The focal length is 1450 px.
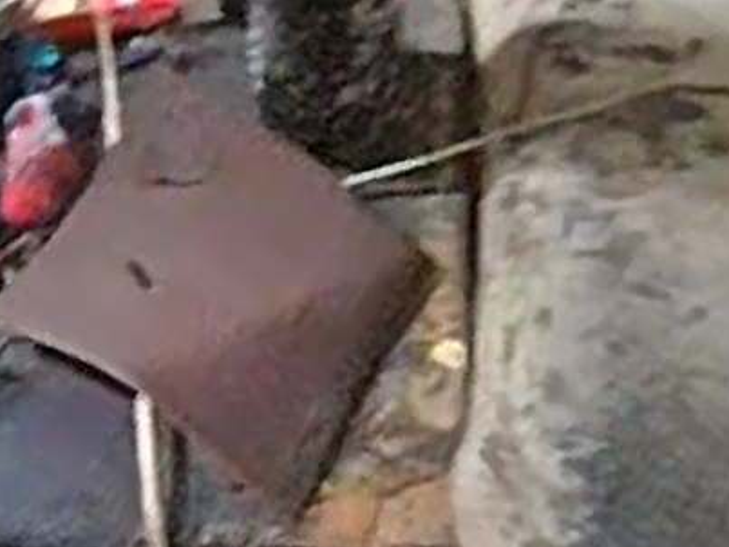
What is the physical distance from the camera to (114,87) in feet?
2.857

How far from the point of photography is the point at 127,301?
812 mm

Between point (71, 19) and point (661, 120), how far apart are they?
14.11 inches

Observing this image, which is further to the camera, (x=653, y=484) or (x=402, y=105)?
(x=402, y=105)

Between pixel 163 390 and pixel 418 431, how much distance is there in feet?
0.463

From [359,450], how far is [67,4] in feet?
1.094

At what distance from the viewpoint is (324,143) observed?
2.820 feet

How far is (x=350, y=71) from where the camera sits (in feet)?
2.647

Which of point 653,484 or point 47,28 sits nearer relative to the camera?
point 653,484

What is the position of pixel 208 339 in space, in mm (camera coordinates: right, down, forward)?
(-87, 37, 807)

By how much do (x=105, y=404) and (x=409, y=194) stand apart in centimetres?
21.8

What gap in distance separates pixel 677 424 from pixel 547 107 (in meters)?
0.199

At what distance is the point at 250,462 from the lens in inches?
31.13

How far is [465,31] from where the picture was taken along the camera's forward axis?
2.962ft

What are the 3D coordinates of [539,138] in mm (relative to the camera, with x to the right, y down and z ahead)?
(98, -76, 828)

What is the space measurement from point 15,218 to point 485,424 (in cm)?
29.4

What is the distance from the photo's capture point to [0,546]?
77.4 centimetres

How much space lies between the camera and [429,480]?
0.793m

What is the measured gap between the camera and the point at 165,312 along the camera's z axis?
0.810 meters

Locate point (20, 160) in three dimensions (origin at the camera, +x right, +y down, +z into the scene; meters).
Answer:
(-0.204, -0.067, 0.845)
